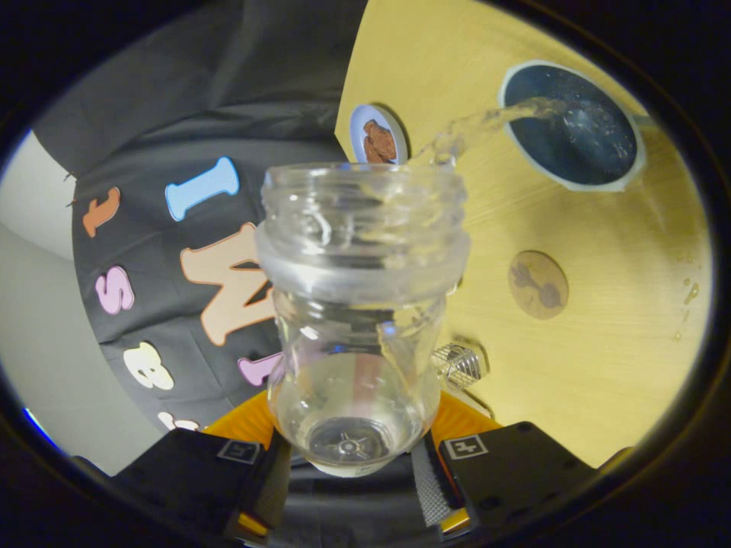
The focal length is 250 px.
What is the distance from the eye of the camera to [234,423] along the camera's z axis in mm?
78

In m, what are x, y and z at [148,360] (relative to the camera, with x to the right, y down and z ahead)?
(-0.855, 0.383, 0.646)

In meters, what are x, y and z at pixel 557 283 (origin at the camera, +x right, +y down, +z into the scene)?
(0.236, 0.010, 0.241)

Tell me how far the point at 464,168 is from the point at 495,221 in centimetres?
9.8

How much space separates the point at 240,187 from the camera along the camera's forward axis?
27.40 inches

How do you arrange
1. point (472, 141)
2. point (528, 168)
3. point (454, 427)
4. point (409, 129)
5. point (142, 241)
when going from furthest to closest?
point (142, 241), point (409, 129), point (472, 141), point (528, 168), point (454, 427)

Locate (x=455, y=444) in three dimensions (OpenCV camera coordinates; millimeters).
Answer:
(33, 68, 63)

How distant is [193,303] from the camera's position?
2.225 ft

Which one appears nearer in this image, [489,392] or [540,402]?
[540,402]

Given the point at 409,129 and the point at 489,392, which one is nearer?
the point at 409,129

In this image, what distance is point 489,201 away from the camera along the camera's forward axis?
0.301m

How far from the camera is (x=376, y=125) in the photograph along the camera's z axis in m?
0.416

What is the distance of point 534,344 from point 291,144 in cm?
90.2

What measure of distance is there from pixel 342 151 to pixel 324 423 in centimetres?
85.0

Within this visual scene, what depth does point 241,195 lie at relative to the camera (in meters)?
0.699

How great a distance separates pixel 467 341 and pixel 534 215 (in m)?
0.350

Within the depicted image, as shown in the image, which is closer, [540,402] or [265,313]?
[540,402]

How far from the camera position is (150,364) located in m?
0.647

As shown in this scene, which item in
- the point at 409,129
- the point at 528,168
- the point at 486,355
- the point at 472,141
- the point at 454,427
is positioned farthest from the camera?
the point at 486,355

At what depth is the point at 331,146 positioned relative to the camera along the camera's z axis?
0.732 m

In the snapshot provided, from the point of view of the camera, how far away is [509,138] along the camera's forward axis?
8.27 inches

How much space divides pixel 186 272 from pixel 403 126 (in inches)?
30.87

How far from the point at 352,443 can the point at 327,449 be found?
0.011 metres
